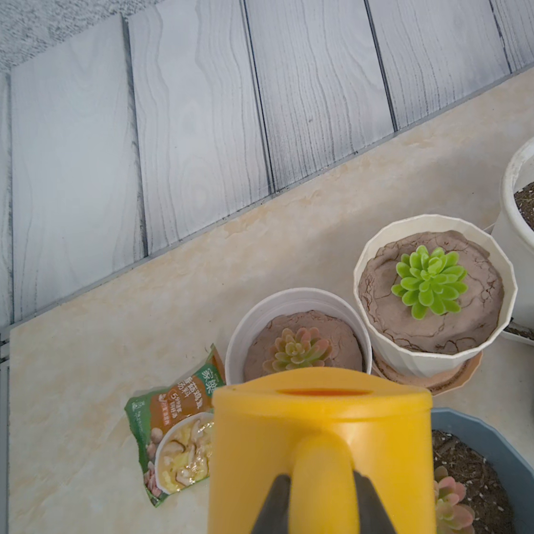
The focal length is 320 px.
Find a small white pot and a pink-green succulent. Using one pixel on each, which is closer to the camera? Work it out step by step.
Small white pot: at (417, 364), depth: about 26.6 cm
Pink-green succulent: at (455, 517), depth: about 23.9 cm
Compare the depths: 23.9 < 26.6
Answer: pink-green succulent
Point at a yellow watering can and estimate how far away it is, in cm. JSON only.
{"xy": [322, 497], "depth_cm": 6.3}
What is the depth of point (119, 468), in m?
0.383
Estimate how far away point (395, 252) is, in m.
0.314
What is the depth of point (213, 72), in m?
0.379
